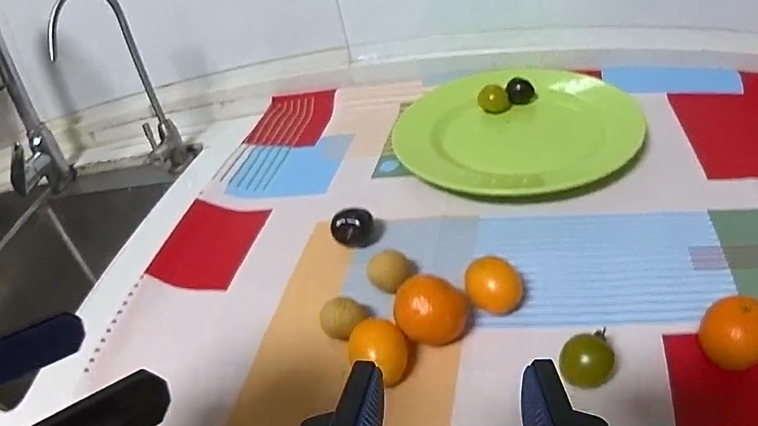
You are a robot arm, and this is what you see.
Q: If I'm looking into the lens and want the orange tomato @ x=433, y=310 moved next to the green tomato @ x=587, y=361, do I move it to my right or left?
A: left
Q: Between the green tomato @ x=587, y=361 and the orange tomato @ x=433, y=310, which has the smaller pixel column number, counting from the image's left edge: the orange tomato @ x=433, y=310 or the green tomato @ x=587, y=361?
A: the orange tomato
